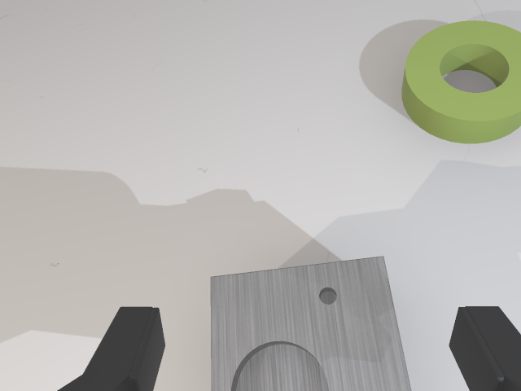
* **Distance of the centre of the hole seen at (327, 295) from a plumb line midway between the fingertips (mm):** 17
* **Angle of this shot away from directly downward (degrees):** 29
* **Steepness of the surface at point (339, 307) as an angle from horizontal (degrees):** 0
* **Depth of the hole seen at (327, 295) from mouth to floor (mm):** 5
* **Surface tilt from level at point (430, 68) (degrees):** 0
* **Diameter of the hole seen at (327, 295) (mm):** 6
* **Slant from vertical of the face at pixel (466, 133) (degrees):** 0
